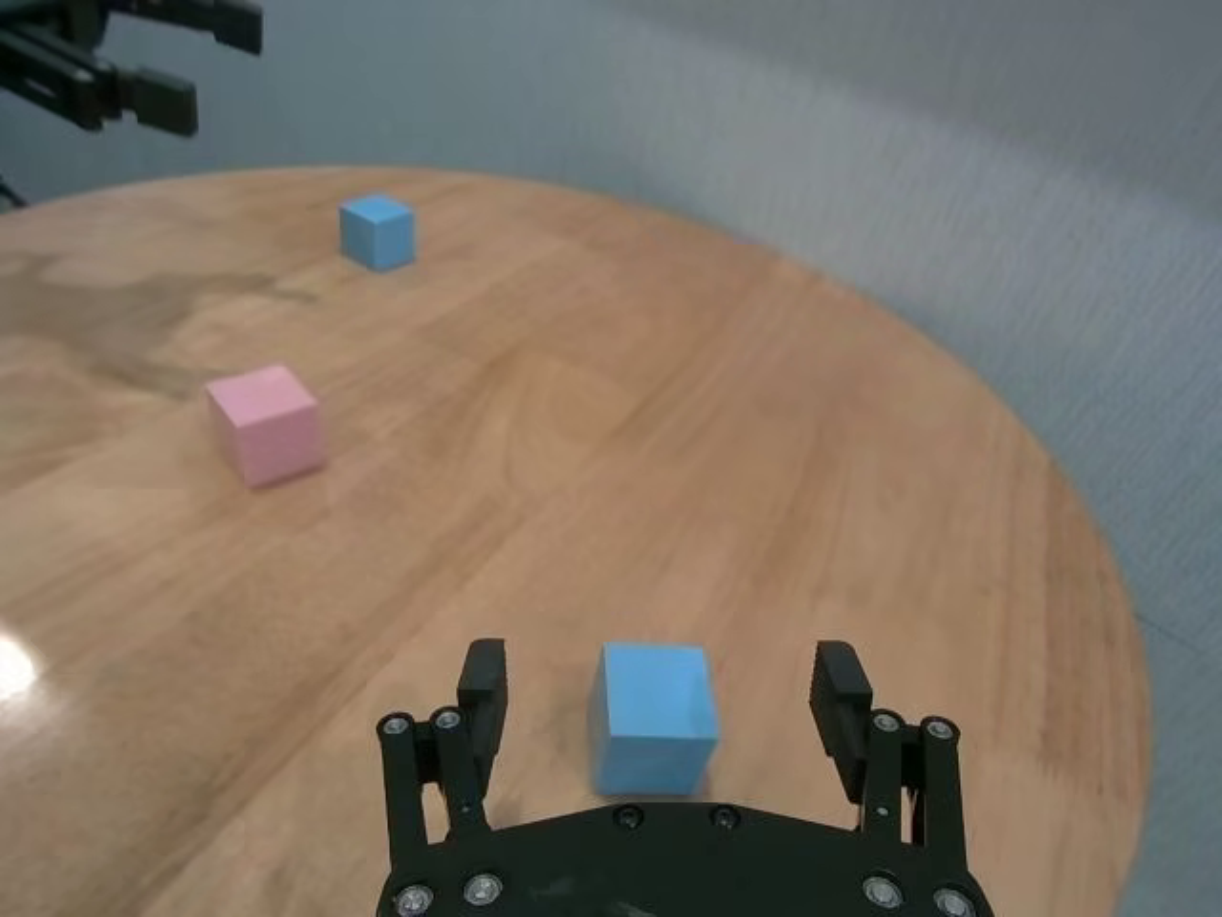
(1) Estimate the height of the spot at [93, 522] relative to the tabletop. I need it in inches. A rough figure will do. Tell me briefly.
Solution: Its height is 0 inches.
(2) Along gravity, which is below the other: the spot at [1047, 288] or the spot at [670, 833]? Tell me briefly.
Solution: It's the spot at [1047, 288].
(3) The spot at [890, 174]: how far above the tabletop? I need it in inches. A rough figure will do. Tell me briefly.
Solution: It's 3 inches up.
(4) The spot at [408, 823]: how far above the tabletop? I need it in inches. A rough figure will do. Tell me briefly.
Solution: Its height is 3 inches.
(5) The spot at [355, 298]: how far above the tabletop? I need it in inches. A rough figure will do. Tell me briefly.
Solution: It's 0 inches up.
